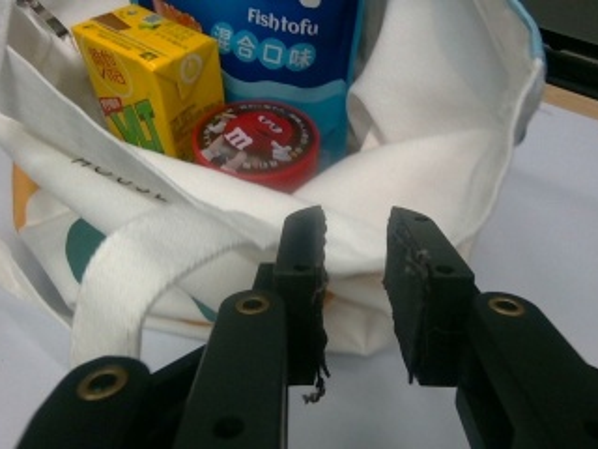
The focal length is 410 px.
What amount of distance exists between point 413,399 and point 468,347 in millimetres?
137

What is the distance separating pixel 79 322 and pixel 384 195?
0.121 meters

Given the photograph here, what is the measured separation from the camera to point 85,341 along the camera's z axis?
0.271 ft

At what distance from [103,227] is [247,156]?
0.233ft

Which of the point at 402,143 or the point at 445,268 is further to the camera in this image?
the point at 402,143

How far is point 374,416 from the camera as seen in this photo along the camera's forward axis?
0.619 feet

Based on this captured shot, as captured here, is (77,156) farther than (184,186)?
Yes

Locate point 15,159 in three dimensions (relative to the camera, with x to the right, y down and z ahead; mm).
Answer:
(-138, -32, 202)

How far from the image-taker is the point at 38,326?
0.214 meters

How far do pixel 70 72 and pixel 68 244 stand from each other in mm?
122

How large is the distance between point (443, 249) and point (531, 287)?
193 millimetres

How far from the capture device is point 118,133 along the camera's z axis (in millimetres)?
245

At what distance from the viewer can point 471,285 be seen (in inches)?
2.91

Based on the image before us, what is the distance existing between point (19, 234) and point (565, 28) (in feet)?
5.831

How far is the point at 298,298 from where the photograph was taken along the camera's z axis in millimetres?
78

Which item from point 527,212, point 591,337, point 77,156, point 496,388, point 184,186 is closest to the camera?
point 496,388

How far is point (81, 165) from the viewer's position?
0.193m

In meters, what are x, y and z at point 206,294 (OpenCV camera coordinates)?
(-0.036, 0.027, 0.159)

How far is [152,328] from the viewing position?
0.211 m

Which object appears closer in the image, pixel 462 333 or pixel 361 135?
pixel 462 333

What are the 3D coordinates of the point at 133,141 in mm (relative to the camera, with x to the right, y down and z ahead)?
(-95, -48, 237)

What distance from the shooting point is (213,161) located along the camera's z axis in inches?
7.57

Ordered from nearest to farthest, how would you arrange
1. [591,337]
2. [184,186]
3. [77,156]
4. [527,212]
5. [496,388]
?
[496,388] → [184,186] → [77,156] → [591,337] → [527,212]
